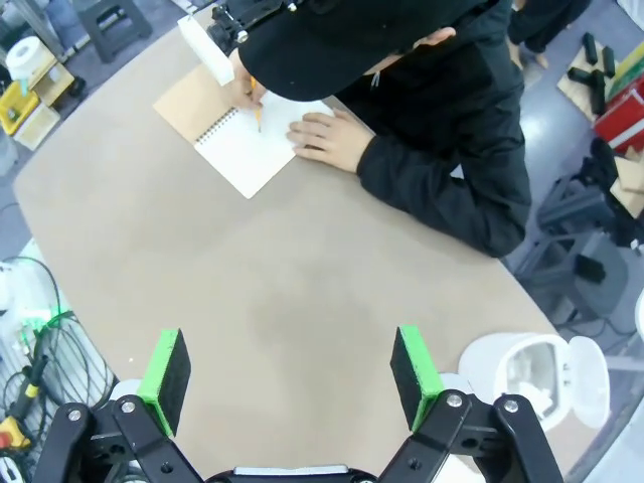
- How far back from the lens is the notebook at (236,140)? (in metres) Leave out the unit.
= 0.585
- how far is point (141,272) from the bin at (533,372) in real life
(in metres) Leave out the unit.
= 0.634
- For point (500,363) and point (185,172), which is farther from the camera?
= point (185,172)
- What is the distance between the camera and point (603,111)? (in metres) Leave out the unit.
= 1.535
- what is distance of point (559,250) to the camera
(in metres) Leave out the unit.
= 1.285
